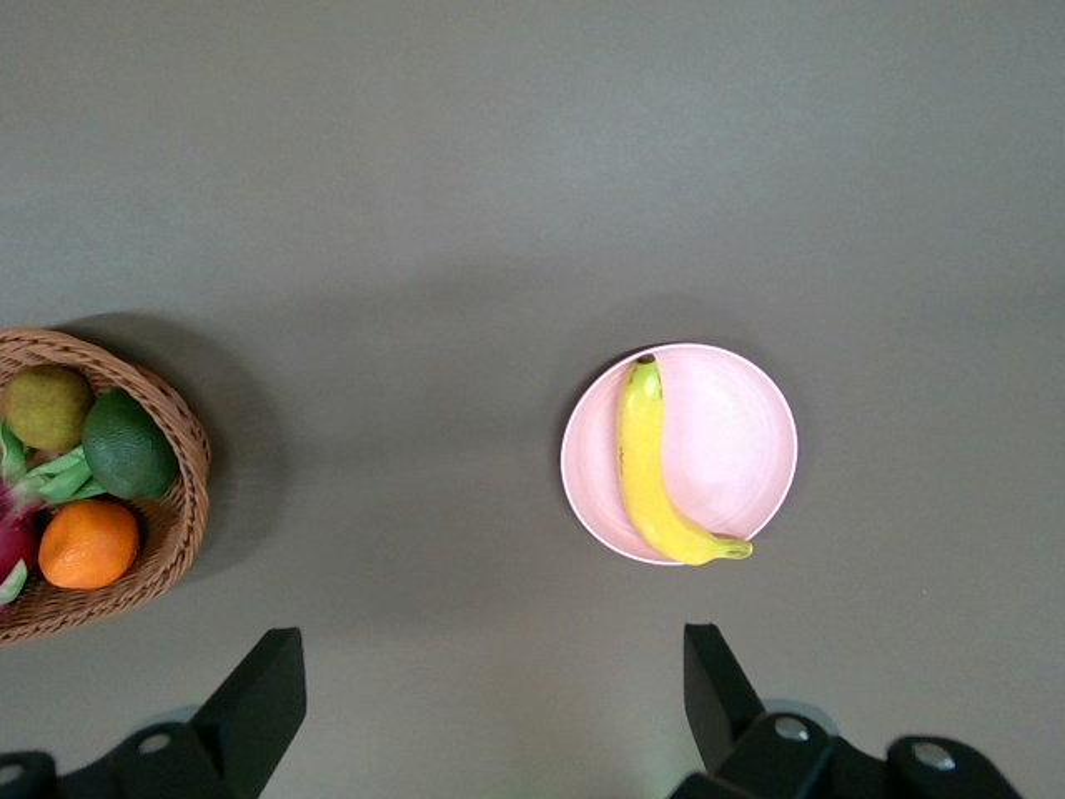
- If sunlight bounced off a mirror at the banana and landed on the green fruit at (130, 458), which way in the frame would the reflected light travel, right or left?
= left
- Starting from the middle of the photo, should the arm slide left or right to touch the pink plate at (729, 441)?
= right
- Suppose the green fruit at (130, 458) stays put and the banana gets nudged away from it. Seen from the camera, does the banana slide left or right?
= right
